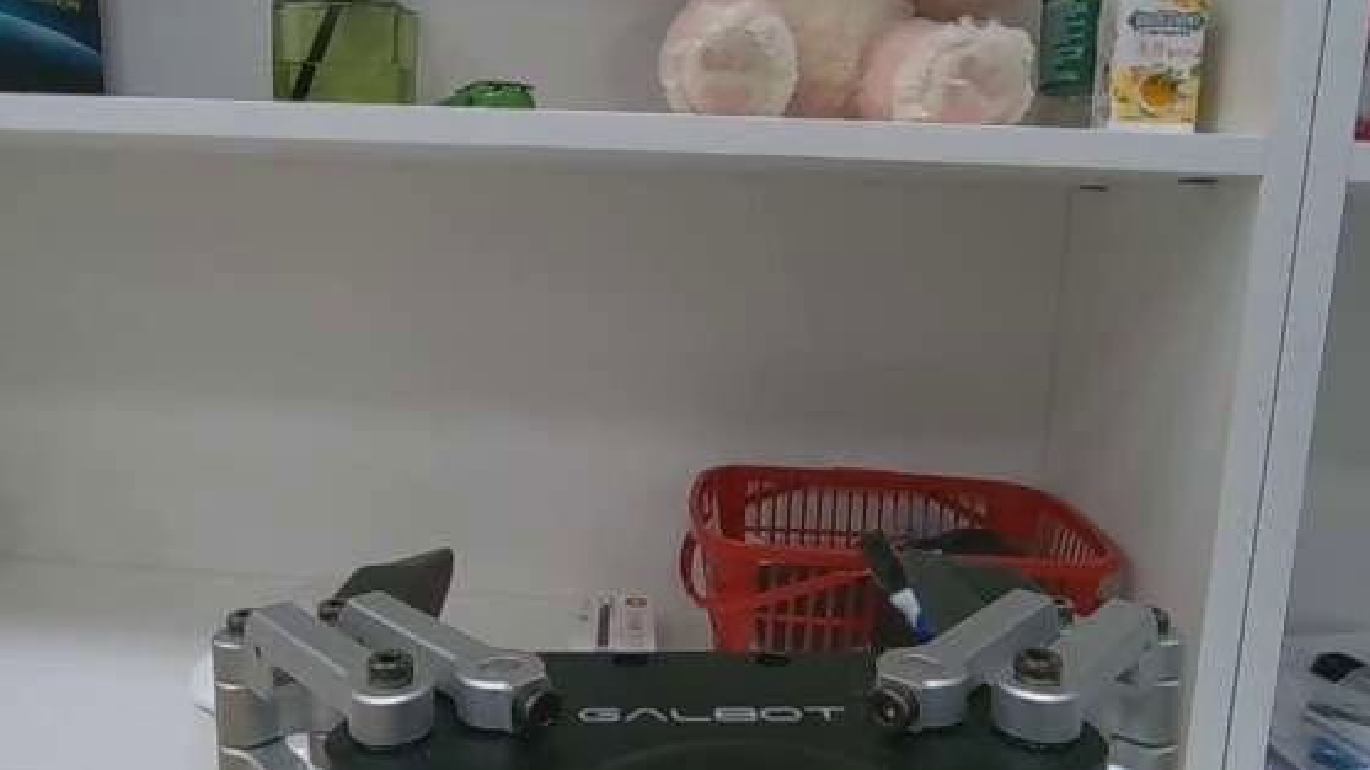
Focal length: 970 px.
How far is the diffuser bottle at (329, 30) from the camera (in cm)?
66.3
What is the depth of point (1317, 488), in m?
0.70
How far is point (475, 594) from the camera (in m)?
0.75
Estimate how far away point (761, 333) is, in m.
0.71
